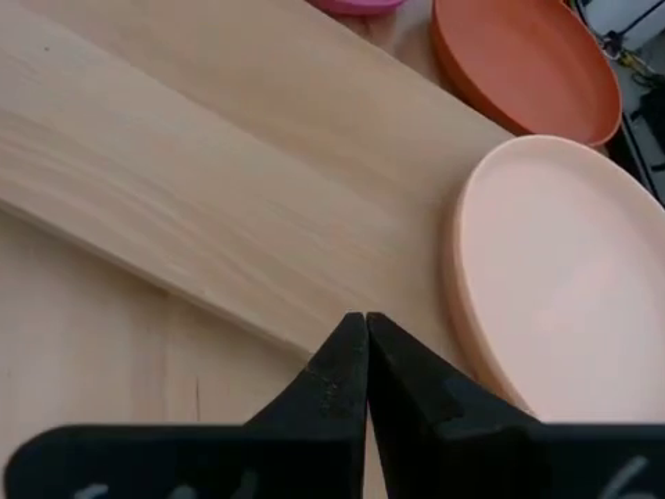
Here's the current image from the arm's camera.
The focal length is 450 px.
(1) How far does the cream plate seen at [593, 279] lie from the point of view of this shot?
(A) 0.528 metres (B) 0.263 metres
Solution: (B)
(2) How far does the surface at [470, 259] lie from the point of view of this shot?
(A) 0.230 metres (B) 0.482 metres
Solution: (A)
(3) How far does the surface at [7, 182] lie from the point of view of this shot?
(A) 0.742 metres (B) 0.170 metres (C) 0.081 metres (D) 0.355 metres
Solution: (B)
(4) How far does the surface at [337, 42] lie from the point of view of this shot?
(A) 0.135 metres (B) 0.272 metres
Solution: (B)
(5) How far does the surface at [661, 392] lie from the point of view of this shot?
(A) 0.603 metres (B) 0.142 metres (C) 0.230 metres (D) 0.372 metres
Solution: (C)
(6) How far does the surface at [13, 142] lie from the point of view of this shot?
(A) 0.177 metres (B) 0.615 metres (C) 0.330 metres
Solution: (A)
